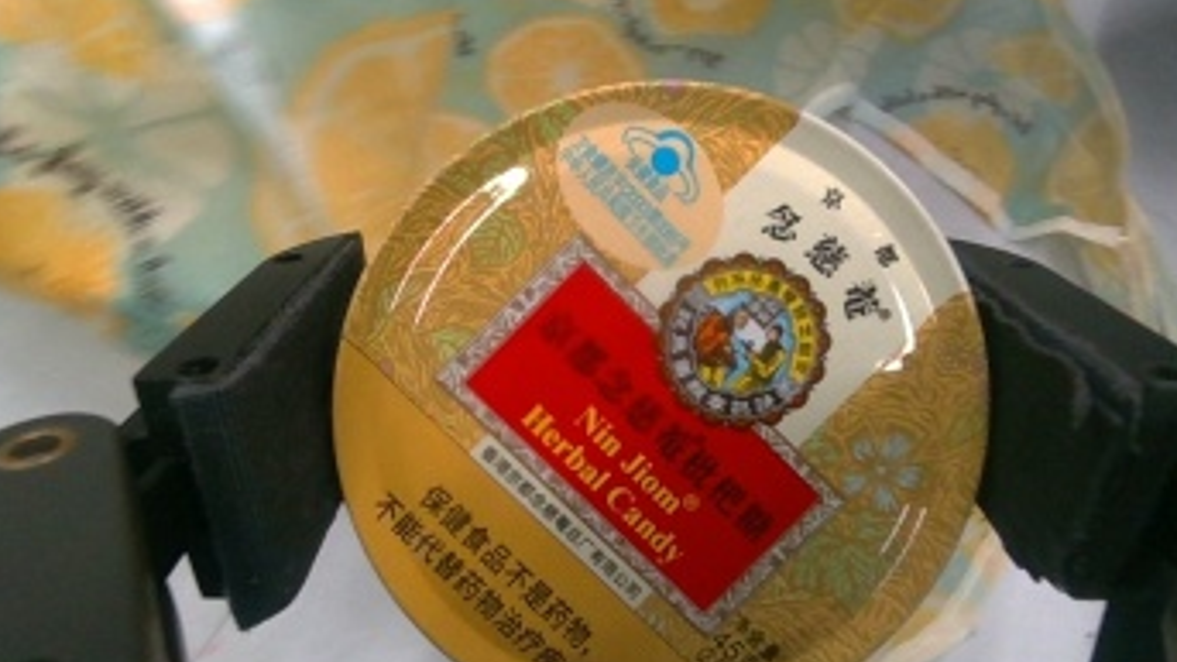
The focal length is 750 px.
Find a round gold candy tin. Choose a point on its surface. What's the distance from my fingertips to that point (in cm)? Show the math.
Where the fingertips would meet: at (626, 321), depth ≈ 10.8 cm
Round gold candy tin: at (660, 368), depth ≈ 7.2 cm
Ahead = object depth - fingertip depth = 7.2 - 10.8 = -3.6 cm
Right of the fingertips ≈ 0.2 cm
Down from the fingertips ≈ 0.6 cm
Straight-line distance = sqrt(ahead^2 + right^2 + down^2) = sqrt((-3.6)^2 + 0.2^2 + 0.6^2) = 3.7 cm
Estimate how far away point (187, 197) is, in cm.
16.9
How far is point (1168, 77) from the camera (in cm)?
28.2
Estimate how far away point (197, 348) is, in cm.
7.2
